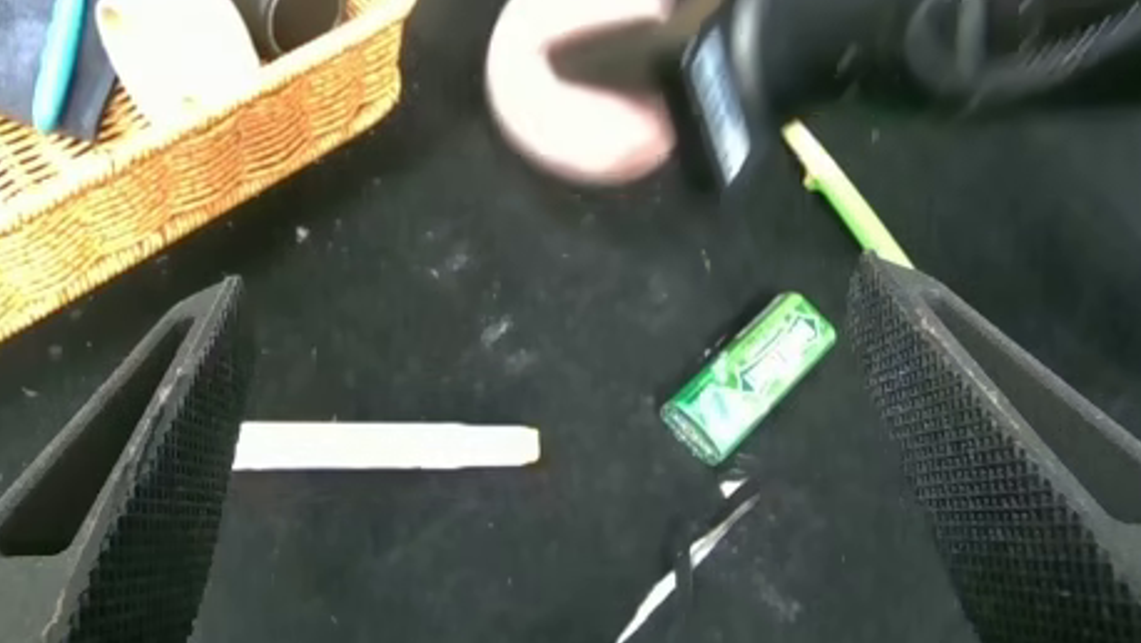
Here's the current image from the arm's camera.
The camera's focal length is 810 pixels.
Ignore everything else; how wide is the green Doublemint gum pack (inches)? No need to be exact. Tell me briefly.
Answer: Somewhere near 1 inch.
